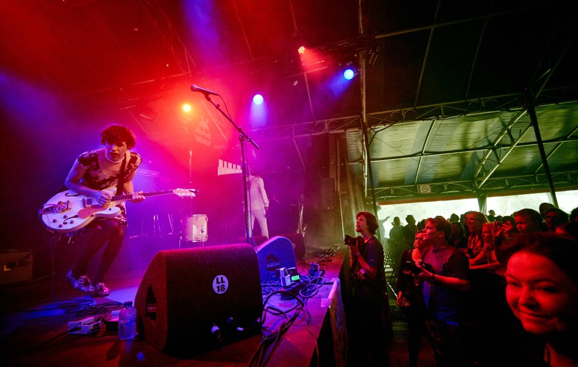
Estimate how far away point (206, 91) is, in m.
2.767
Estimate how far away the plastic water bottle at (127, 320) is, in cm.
161.4
